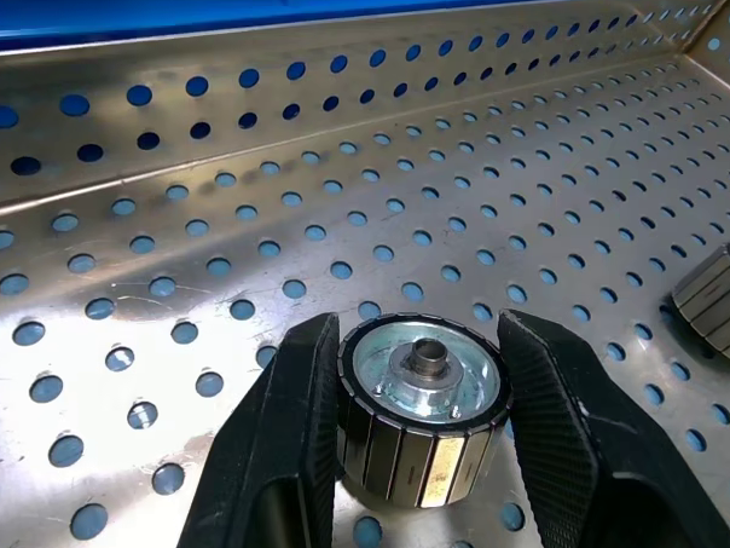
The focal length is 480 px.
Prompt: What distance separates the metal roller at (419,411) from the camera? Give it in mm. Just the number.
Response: 84

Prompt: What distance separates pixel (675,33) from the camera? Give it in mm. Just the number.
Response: 265

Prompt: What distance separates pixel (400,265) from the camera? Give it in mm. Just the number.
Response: 143

